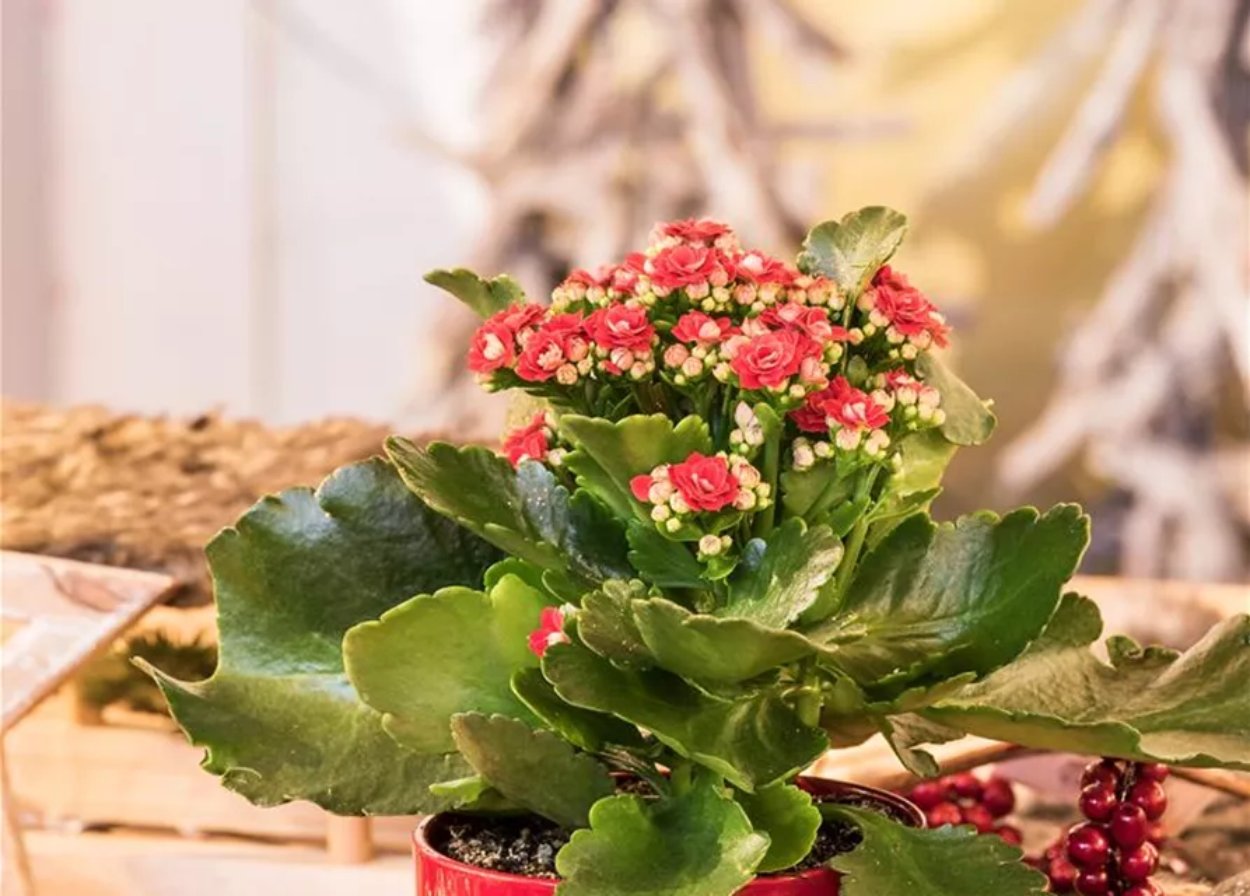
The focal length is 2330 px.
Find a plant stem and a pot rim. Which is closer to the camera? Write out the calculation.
Plant stem: pixel (855, 538), depth: about 54.4 cm
Pot rim: pixel (804, 780), depth: about 59.9 cm
Depths: 54.4 < 59.9
Answer: plant stem
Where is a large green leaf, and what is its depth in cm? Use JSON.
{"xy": [301, 633], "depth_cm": 57.3}
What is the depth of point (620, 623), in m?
0.51
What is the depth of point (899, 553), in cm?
56.0
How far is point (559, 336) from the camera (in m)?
0.52
